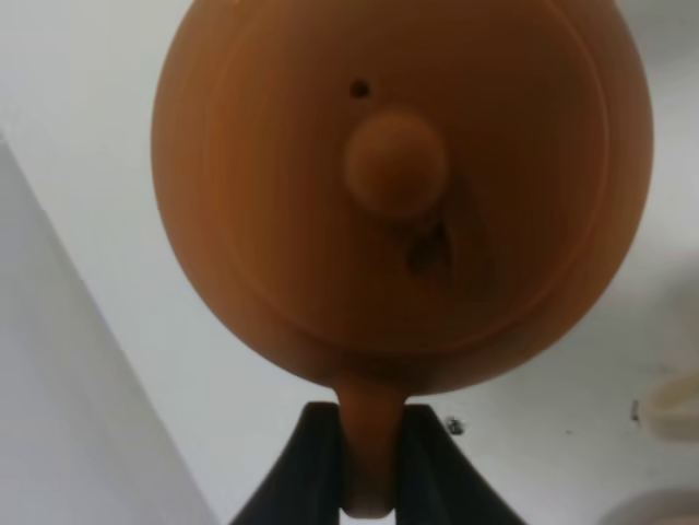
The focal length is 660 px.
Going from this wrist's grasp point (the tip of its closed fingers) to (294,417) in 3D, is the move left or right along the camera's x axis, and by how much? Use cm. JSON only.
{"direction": "left", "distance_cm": 3.1}

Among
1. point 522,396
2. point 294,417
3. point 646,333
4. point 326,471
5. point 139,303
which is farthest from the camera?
point 139,303

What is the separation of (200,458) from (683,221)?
281 millimetres

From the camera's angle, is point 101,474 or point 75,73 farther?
point 101,474

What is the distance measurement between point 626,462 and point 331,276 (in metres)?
0.157

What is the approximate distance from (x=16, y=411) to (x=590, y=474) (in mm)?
306

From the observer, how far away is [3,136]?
369mm

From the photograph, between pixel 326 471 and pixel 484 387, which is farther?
pixel 484 387

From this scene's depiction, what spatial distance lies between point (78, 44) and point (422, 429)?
0.267 metres

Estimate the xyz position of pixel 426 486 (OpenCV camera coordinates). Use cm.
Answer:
(1.0, 3.0, 9.1)

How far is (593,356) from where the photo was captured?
8.05 inches

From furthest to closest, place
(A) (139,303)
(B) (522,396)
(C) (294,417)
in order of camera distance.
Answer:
(A) (139,303), (C) (294,417), (B) (522,396)

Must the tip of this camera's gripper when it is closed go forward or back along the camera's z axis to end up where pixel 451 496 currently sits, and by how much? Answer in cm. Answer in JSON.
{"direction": "back", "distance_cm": 3.6}

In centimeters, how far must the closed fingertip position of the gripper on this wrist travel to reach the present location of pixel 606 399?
11.3

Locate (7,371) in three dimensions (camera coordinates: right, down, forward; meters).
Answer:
(-0.195, 0.058, 0.375)

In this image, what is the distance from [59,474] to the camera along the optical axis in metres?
0.370

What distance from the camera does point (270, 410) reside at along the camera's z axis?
1.028ft

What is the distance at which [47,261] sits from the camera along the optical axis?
1.244 feet

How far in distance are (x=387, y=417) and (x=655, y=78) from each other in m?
0.118

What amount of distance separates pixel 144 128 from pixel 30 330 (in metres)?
0.161

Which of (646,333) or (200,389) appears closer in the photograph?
(646,333)

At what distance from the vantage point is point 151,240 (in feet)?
1.054

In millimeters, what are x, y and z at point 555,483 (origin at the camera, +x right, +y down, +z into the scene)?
(69, 74, 230)

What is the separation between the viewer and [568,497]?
0.229 metres

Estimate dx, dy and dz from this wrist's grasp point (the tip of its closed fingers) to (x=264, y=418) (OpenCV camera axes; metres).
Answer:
(-0.047, 0.042, 0.194)

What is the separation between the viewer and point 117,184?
0.321 m

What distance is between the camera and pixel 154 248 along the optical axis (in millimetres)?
322
